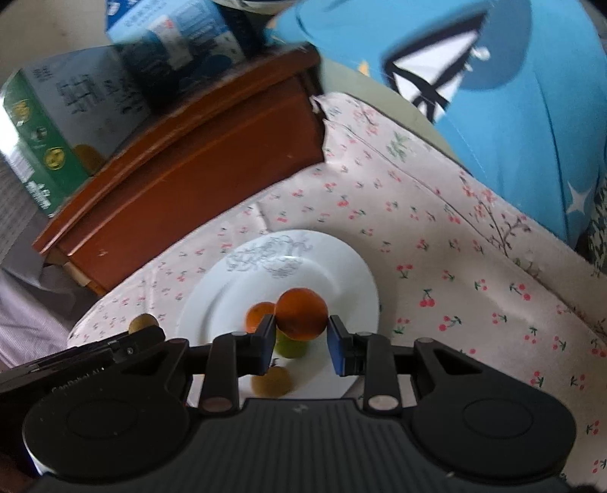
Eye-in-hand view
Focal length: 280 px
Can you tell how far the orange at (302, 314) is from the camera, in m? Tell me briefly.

Somewhere near 0.140 m.

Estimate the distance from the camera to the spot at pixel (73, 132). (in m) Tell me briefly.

About 0.247 m from the camera.

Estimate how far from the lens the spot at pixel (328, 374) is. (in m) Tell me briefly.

0.195 m, roughly.

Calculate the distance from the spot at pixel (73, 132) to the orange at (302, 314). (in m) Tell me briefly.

Straight line: 0.360 m.

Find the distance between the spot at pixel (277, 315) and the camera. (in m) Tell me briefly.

The spot at pixel (277, 315) sits about 0.144 m away.

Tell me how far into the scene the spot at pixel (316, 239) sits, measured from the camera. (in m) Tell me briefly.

It's about 0.283 m away.

